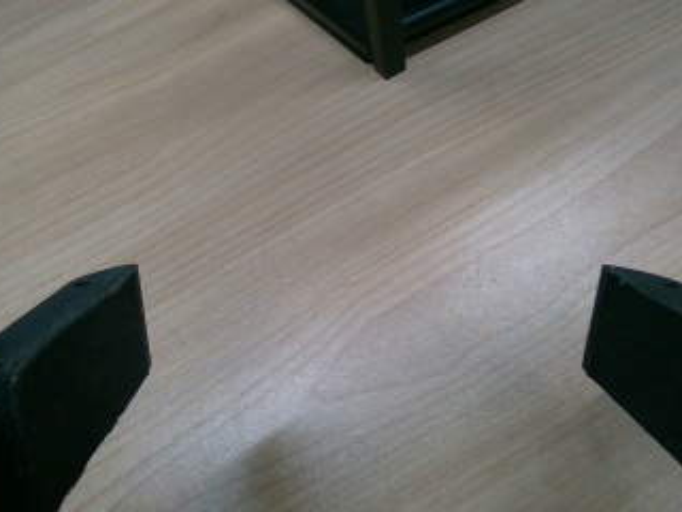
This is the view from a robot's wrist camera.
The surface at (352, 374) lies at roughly 13 cm from the camera.
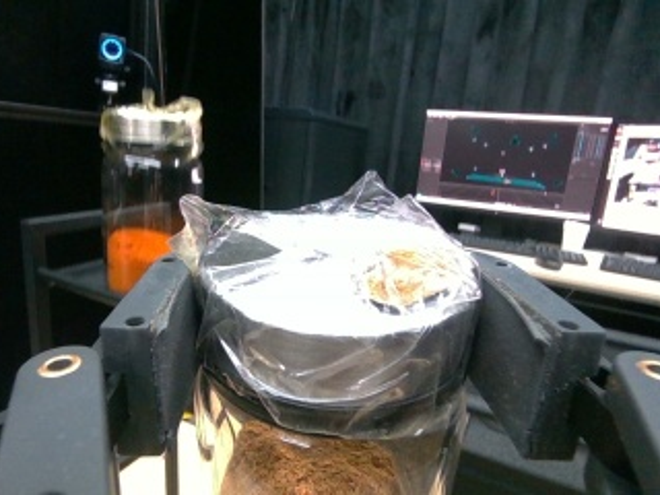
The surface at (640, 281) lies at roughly 137 cm from the camera.
